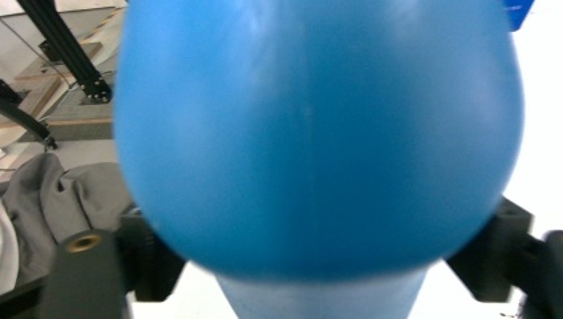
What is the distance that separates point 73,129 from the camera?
1.399m

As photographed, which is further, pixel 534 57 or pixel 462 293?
pixel 534 57

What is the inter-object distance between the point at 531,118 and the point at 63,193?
1.553 feet

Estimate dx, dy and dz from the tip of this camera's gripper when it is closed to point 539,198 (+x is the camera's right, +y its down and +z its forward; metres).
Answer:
(0.163, 0.020, 0.078)

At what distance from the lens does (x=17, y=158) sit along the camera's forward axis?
1.302 m

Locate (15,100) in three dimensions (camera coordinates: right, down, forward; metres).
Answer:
(-1.469, -0.325, 1.586)

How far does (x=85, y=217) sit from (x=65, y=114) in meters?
1.446

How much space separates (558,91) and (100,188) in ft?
1.595

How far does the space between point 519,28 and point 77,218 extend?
0.546m

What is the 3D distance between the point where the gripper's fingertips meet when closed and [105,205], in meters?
0.313

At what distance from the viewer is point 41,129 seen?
125.0cm

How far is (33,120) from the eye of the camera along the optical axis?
121.7 centimetres

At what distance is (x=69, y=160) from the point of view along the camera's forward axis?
1.263 metres

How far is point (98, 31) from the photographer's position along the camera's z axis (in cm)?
217.8

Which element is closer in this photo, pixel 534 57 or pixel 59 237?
pixel 534 57

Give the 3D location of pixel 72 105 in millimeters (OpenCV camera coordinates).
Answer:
(-1091, -280, 1497)

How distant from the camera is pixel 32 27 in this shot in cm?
225.9

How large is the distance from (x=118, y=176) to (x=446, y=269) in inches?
14.51

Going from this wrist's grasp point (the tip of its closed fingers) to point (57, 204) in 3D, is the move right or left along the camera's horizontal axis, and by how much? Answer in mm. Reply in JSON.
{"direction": "left", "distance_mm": 264}

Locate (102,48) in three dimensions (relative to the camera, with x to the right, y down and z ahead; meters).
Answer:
(-1.224, -0.760, 1.968)

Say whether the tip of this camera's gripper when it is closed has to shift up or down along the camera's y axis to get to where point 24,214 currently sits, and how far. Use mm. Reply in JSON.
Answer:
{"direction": "down", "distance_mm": 56}

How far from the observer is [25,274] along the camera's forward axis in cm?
30.4

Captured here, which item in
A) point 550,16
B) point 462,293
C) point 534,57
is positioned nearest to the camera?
point 462,293

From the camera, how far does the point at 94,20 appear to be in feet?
7.692

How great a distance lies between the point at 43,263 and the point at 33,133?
1.238 m

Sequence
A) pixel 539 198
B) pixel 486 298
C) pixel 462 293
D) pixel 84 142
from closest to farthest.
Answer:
pixel 486 298
pixel 462 293
pixel 539 198
pixel 84 142

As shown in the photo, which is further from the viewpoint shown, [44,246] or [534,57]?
[44,246]
